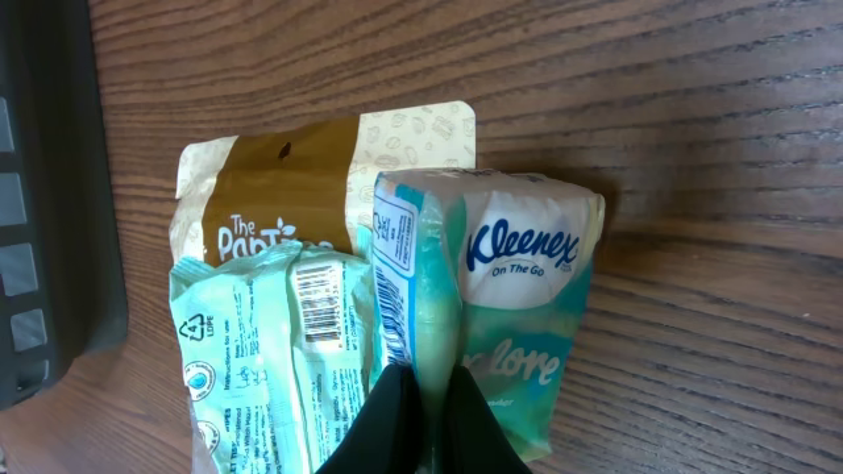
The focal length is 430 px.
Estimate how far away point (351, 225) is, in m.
0.148
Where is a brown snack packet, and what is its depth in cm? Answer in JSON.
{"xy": [277, 186], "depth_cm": 16.1}
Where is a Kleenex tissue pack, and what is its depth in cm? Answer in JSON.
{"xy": [488, 235], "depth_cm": 7.9}
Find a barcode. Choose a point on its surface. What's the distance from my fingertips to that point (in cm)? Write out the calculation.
Where the fingertips would meet: at (418, 389), depth ≈ 9.5 cm
Barcode: at (318, 278), depth ≈ 13.8 cm
Forward = object depth - fingertip depth = 13.8 - 9.5 = 4.3 cm
Right of the fingertips ≈ -3.3 cm
Down from the fingertips ≈ -2.1 cm
Total distance = sqrt(forward^2 + right^2 + down^2) = sqrt(4.3^2 + (-3.3)^2 + (-2.1)^2) = 5.8 cm
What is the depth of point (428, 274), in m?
0.074
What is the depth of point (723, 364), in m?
0.109
